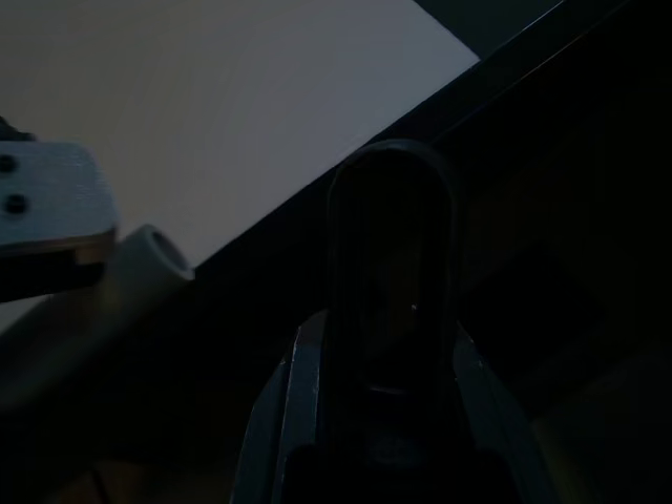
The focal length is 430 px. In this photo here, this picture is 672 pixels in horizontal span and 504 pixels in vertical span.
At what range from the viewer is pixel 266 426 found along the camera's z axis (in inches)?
2.71

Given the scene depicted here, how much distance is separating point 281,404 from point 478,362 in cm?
3.5

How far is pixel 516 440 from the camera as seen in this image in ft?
0.216

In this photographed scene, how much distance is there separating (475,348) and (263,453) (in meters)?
0.041

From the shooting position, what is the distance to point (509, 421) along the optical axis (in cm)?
6.8

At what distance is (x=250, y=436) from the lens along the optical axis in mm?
68

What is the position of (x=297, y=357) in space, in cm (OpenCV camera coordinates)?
(-0.6, 2.0, 7.7)

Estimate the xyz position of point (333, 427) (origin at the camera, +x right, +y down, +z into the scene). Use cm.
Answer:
(0.0, 3.1, 7.3)

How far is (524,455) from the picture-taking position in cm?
6.4

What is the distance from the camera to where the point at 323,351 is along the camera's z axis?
0.079 m

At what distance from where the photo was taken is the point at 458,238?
0.230 feet

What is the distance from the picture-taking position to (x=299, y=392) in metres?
0.072

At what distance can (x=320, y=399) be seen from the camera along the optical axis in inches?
2.80

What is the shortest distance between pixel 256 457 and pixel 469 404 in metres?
0.035

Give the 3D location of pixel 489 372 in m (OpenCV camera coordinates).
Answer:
(0.028, 0.022, 0.074)

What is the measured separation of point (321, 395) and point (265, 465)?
0.55 inches
